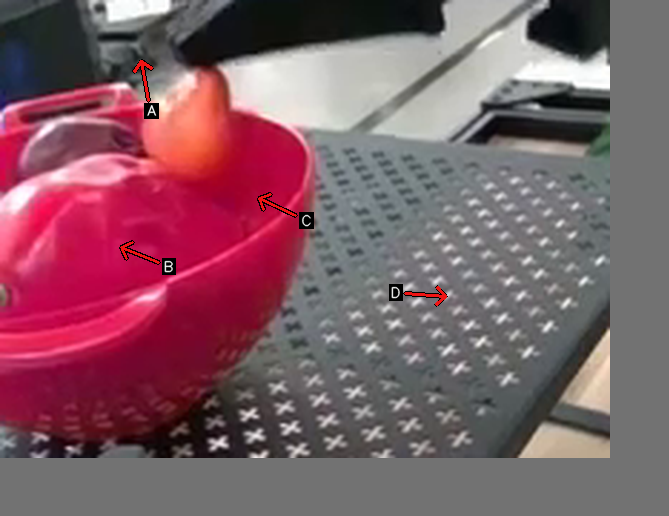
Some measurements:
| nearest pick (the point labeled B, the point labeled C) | point labeled B |
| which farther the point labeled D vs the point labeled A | point labeled A |
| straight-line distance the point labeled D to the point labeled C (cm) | 7.8 |
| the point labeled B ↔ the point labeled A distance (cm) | 462.0 |
